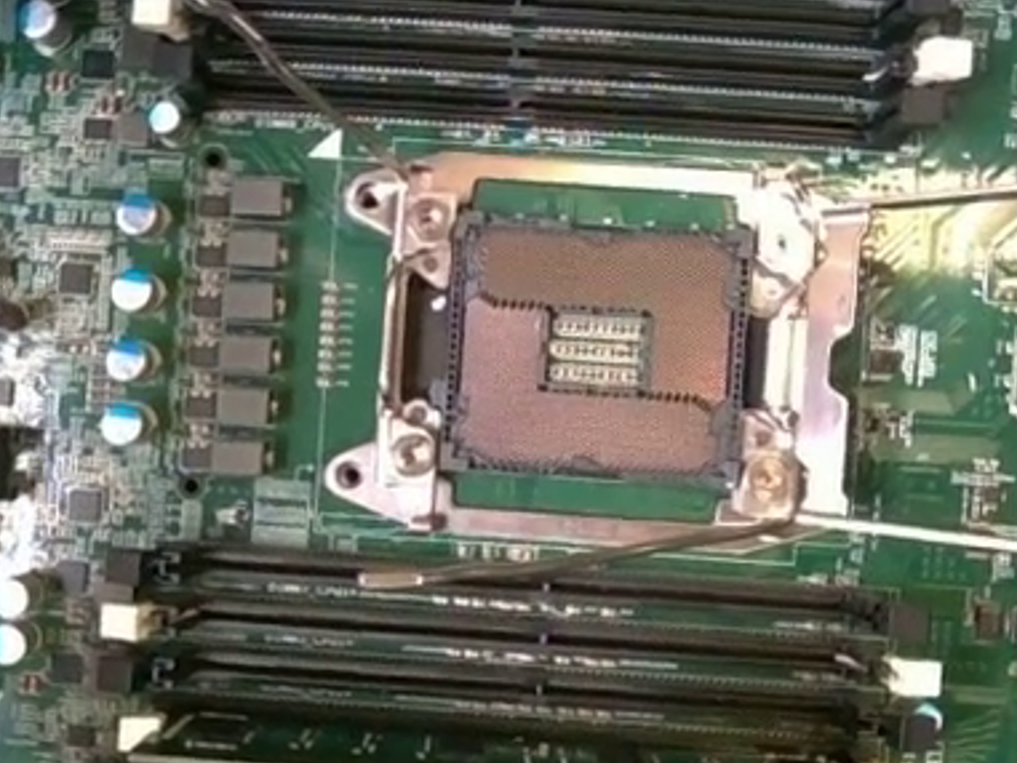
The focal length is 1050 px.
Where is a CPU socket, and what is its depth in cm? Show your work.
Pixel: (599, 348)
Endpoints: (450, 339), (743, 357)
Apparent size = √((743 − 450)² + (357 − 339)²) = 294 px
True size ≈ 5.8 cm
Depth = focal length × true size / apparent size = 1050 × 5.8 / 294 = 20.7 cm
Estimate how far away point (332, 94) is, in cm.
21.1
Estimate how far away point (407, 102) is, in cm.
20.9
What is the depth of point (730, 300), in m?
0.208
